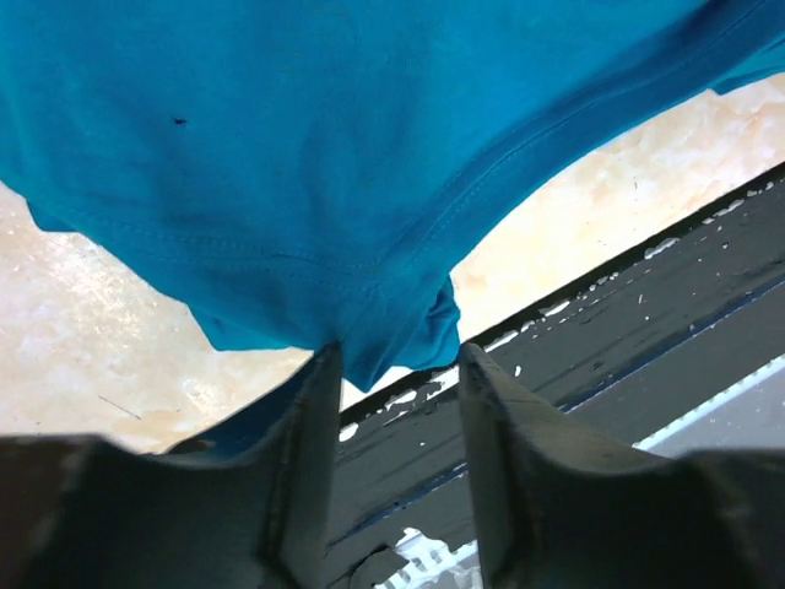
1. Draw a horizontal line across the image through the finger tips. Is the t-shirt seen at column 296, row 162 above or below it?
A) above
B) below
A
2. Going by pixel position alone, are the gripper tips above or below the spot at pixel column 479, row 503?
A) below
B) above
B
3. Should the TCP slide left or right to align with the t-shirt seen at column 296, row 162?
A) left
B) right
A
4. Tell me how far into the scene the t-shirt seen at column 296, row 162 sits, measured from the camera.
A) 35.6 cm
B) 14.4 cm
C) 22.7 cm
B
